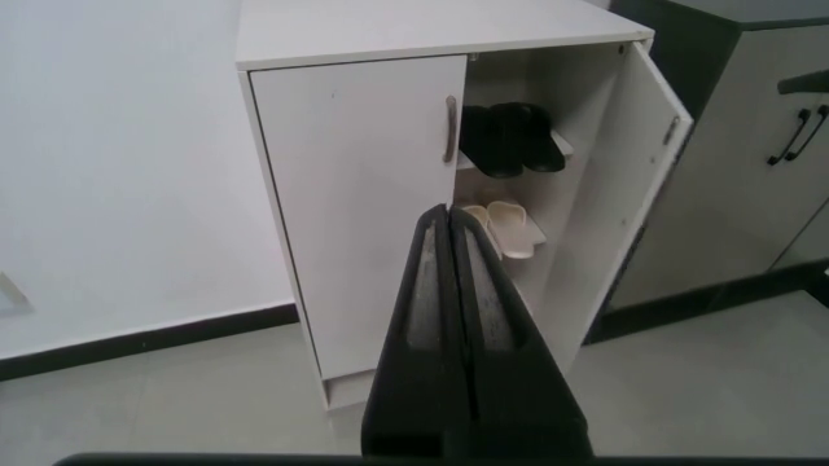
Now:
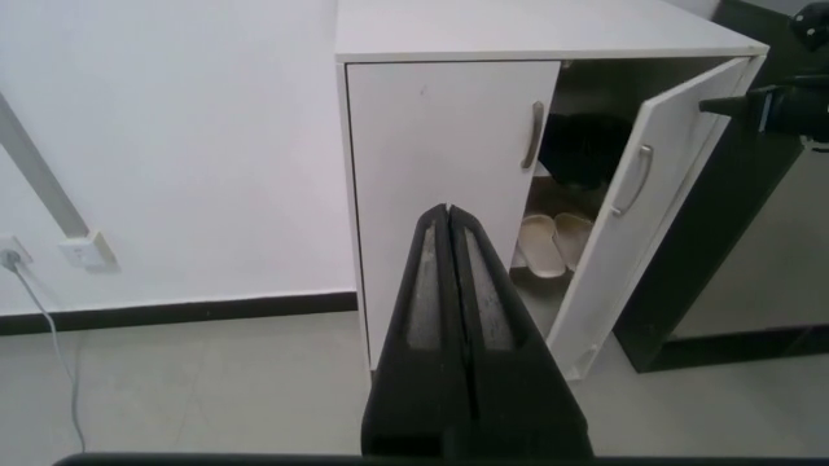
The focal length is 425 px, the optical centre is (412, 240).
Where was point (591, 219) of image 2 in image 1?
[522, 204]
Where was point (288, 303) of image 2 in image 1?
[230, 322]
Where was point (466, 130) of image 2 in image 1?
[384, 129]
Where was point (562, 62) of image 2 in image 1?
[469, 56]
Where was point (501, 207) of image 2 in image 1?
[430, 203]
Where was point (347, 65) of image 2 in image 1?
[250, 73]
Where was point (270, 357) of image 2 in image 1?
[216, 381]
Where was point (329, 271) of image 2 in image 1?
[265, 284]
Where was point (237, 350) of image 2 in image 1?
[180, 378]
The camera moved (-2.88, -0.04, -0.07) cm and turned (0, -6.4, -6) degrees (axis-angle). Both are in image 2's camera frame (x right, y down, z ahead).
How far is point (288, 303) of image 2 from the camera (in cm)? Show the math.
In image 1: (230, 322)
Lens distortion: small
Without the rotation = (230, 322) rotated by (0, 6.4, 6) degrees = (277, 302)
Disparity in x = 277 - 288 = -11 px
Pixels from centre = 277 - 412 = -135 px
Depth = (focal length * move right - pixels from centre * move ahead) / disparity = (425 * (-2.88) - (-135) * (-0.07)) / (-11) = (-1224 - 9.45) / (-11) = -1233.45 / (-11) = 112.1 cm
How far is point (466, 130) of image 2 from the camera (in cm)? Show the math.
In image 1: (384, 129)
Lens distortion: small
Without the rotation = (384, 129) rotated by (0, 6.4, 6) degrees = (443, 129)
Disparity in x = 443 - 466 = -23 px
Pixels from centre = 443 - 412 = 31 px
Depth = (focal length * move right - pixels from centre * move ahead) / disparity = (425 * (-2.88) - 31 * (-0.07)) / (-23) = (-1224 - (-2.17)) / (-23) = -1221.83 / (-23) = 53.1 cm
